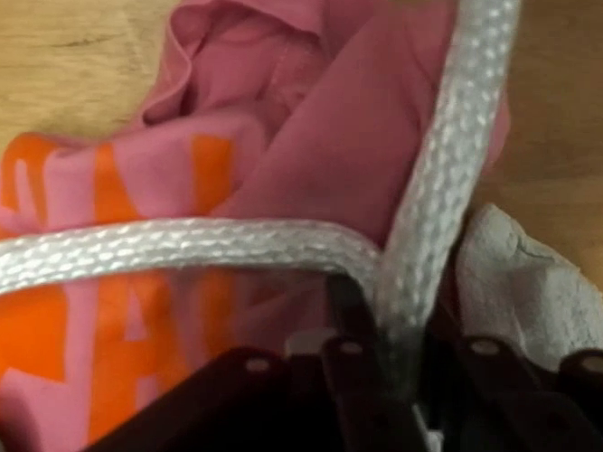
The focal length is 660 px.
At what distance from the camera does the pink cloth at (303, 145) appear, in centimetres? Roughly is fine. Leave out the unit.
Answer:
16
Of pixel (360, 223) and pixel (541, 247), which has the smaller depth?
Answer:
pixel (360, 223)
In this image, which is closer: pixel (435, 224) or pixel (521, 43)?
Answer:
pixel (435, 224)
is pixel (521, 400) behind pixel (171, 316) depth-wise
Write 1 for yes and 0 for no.
Answer:
0
Does the gap between the lens and pixel (379, 284) exceed 30 centimeters? Write 1 for yes and 0 for no.
Answer:
0
